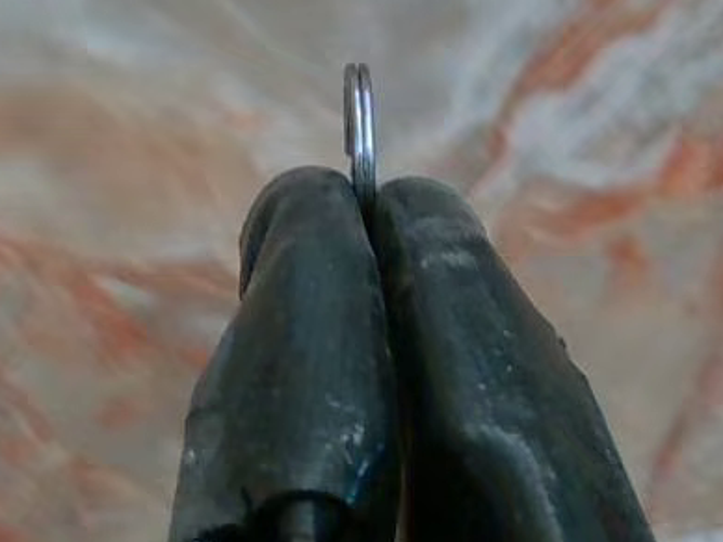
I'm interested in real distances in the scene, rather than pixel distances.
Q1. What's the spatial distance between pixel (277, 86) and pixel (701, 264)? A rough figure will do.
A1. Around 11in, point to point.

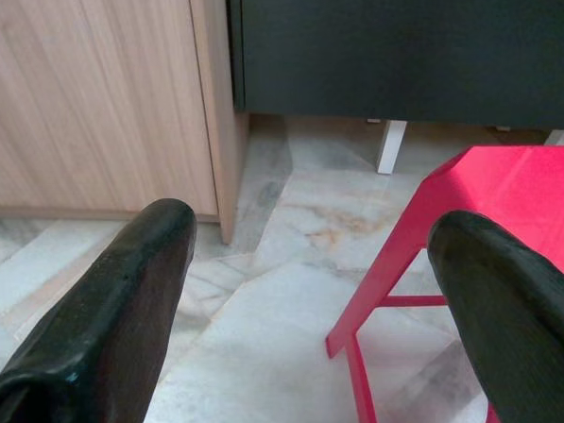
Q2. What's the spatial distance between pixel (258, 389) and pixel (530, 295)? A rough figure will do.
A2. Around 25in, point to point.

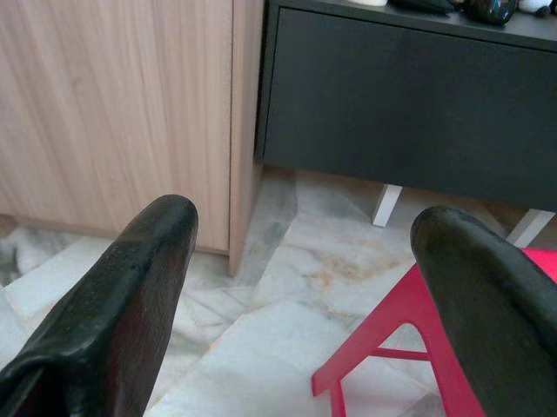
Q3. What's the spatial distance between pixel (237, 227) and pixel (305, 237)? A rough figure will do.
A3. Around 12in, point to point.

